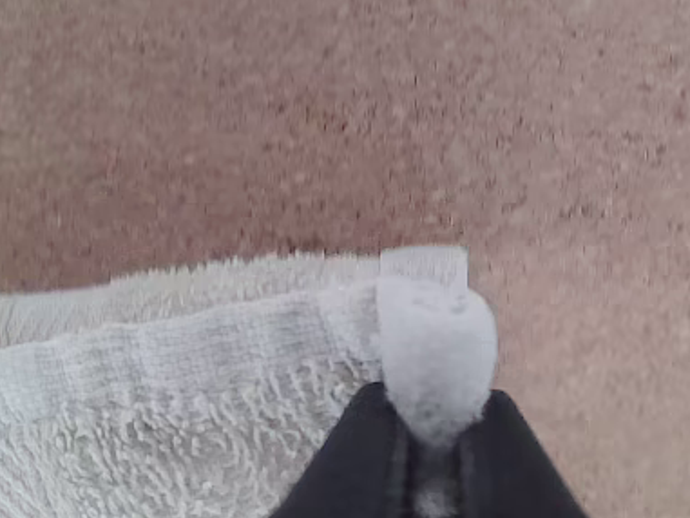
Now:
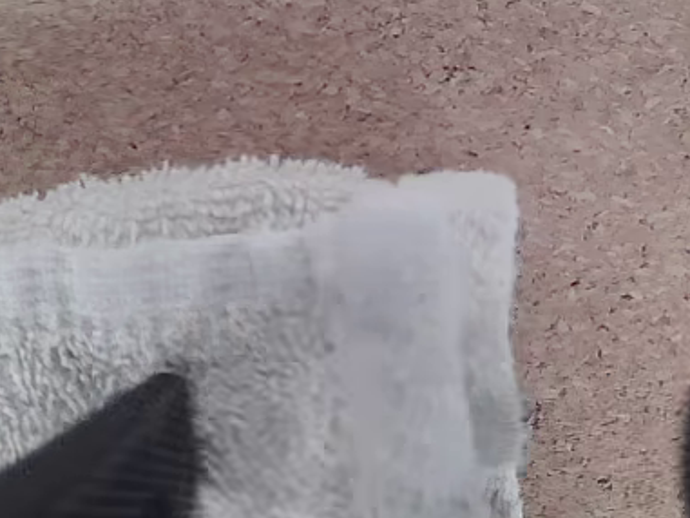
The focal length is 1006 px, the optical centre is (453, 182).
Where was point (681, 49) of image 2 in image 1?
[610, 335]
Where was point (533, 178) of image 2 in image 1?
hidden
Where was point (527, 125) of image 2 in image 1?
hidden
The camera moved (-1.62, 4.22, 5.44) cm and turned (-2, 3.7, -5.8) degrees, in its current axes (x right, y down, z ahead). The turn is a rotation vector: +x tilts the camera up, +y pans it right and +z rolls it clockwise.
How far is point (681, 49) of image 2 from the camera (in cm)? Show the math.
Match in image 1: (610, 335)
Lens distortion: too large to triangulate
Depth ≈ 13.1 cm
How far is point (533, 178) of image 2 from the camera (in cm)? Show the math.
Match in image 1: hidden, so can't triangulate
Depth ≈ 12.9 cm
